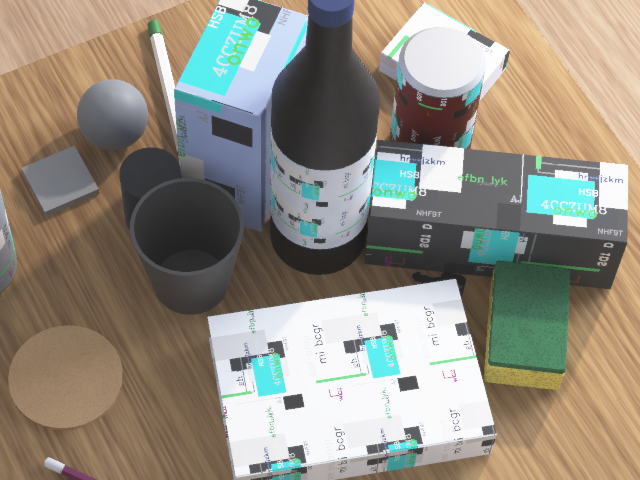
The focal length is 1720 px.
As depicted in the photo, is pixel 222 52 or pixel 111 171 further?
pixel 111 171

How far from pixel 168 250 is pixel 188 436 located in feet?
0.503

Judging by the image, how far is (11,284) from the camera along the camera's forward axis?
52.29 inches

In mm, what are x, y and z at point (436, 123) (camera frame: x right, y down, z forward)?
(89, -89, 1315)

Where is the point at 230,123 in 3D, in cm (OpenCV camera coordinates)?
(-6.5, -8.4, 124.2)

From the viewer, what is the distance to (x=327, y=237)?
129.2 centimetres

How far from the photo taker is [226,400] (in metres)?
1.245

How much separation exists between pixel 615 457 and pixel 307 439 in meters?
0.231

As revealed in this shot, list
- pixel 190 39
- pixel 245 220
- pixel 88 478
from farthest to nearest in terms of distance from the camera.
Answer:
pixel 190 39 → pixel 245 220 → pixel 88 478

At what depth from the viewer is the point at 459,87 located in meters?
1.286

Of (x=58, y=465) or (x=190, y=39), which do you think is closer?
(x=58, y=465)

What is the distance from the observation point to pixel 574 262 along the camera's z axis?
4.302ft

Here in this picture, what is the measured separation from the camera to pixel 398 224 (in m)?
1.290

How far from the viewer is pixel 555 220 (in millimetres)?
1287

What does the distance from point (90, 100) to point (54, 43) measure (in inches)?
45.75

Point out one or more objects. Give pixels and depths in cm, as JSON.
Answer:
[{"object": "can", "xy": [438, 88], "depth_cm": 128.5}, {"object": "ball", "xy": [112, 114], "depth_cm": 134.9}]

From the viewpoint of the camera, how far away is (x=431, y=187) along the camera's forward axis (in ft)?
4.262

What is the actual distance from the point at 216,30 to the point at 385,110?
0.699ft
